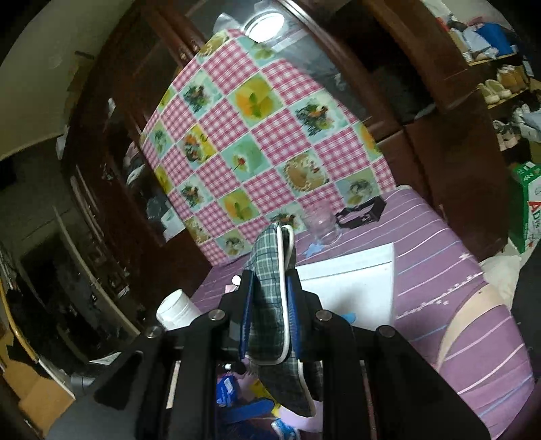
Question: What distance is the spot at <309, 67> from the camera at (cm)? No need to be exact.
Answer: The spot at <309, 67> sits about 47 centimeters away.

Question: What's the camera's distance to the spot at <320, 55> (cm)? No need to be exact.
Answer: Approximately 44 centimeters.

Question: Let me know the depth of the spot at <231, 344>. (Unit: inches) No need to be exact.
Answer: About 3 inches from the camera.

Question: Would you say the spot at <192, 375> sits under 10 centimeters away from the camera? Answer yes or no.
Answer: yes

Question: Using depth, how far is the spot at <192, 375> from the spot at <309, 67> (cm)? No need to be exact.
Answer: About 66 centimeters.

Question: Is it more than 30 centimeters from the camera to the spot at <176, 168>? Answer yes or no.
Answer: yes

